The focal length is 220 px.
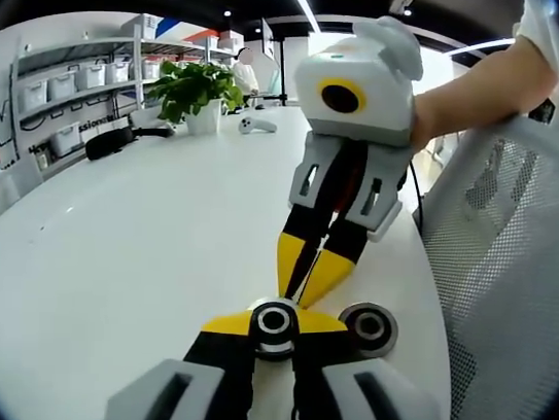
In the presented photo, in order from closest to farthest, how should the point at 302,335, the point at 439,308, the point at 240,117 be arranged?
the point at 302,335 < the point at 439,308 < the point at 240,117

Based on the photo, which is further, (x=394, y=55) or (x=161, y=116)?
(x=161, y=116)

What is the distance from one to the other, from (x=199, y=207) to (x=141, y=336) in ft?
0.62

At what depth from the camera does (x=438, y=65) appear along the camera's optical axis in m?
3.51

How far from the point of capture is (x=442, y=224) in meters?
0.20

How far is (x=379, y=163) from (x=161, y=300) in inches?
7.72

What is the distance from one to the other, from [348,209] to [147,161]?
0.55m

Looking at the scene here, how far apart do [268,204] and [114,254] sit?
202 mm

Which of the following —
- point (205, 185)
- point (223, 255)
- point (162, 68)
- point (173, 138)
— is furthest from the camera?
point (173, 138)

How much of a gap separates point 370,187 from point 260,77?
575.7cm

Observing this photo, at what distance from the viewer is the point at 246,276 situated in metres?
0.18

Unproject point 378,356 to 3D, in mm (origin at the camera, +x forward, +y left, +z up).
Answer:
(96, -58, -86)

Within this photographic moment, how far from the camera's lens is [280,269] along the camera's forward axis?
0.15m

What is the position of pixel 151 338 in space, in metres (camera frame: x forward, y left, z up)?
(0.118, 0.093, -0.093)

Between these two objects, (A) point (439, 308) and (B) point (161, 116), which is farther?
(B) point (161, 116)

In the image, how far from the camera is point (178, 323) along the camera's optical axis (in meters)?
0.13

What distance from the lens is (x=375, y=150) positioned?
13.6cm

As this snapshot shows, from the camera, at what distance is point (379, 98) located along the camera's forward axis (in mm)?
99

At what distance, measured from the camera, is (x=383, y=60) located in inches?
3.46

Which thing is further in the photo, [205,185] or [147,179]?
[147,179]

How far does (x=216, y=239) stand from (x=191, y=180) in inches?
7.17

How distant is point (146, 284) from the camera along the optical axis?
162 mm

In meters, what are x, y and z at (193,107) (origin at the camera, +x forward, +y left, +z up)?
(0.655, 0.300, 0.356)
